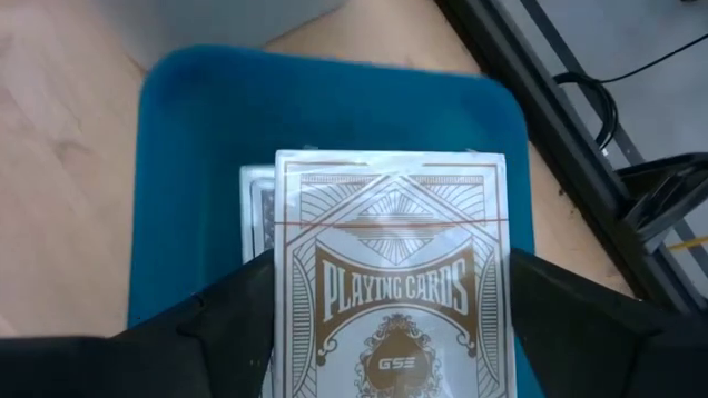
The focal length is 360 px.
Depth estimate for the card pack at (390, 278), please.
(1) 6.6cm
(2) 9.5cm
Answer:
(2)
For this photo, is the point at (528, 86) or the point at (255, 335) closer to the camera?
(1) the point at (255, 335)
(2) the point at (528, 86)
Answer:
(1)
Quick one: depth of the point at (500, 120)?
(1) 13.4cm
(2) 26.5cm
Answer:
(1)
